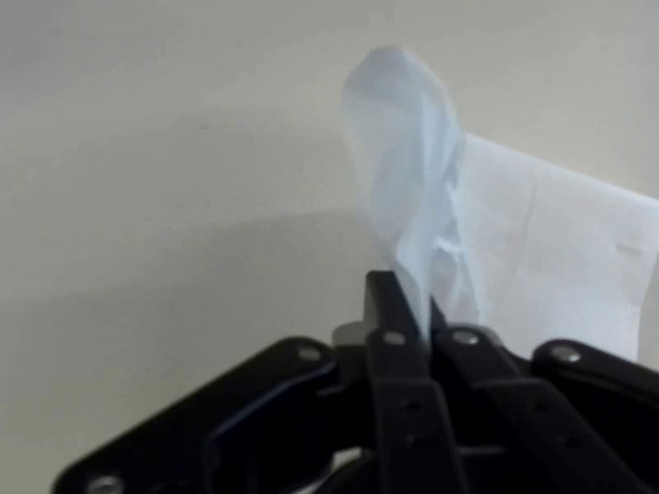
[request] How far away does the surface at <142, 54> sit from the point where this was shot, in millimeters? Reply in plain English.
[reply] The camera sees the surface at <142, 54> at a depth of 215 millimeters.
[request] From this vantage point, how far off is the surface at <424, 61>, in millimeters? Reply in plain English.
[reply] The estimated depth of the surface at <424, 61> from the camera is 230 millimeters.
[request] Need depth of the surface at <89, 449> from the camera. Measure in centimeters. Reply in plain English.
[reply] The distance between the lens and the surface at <89, 449> is 21.6 centimeters.
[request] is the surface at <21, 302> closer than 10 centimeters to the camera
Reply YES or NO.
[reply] NO.
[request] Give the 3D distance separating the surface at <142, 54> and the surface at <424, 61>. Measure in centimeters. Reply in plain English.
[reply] The surface at <424, 61> lies at a distance from the surface at <142, 54> of about 10.4 centimeters.
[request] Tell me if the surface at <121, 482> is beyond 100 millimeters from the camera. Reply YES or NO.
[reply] NO.
